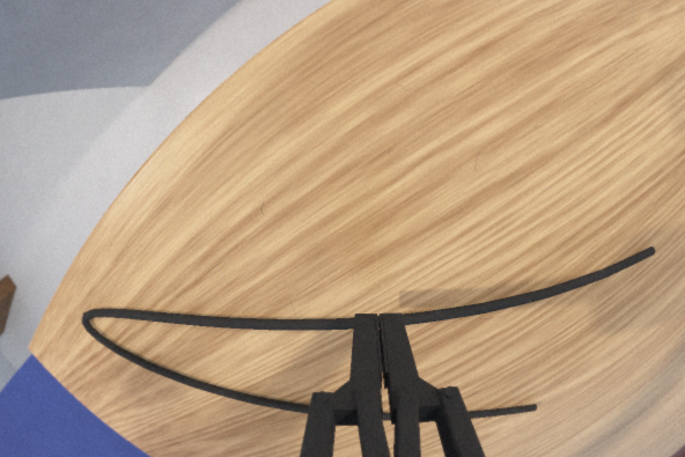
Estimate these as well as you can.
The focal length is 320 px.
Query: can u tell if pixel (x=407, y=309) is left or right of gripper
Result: Right.
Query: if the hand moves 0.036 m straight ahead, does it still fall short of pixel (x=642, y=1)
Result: No.
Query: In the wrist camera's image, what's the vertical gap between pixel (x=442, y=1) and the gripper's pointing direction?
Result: 0.142 m up.
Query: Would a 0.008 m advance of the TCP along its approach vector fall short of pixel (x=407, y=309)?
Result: Yes.
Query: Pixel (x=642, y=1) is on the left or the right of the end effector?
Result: Right.
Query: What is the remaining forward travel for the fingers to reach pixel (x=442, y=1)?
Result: Approx. 0.021 m.
